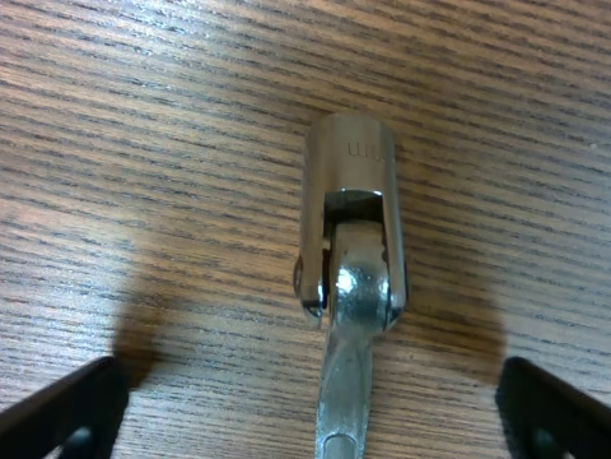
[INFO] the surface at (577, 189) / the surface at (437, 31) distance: 4.3 cm
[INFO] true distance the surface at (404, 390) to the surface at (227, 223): 5.9 cm
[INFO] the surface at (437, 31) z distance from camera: 7.4 cm
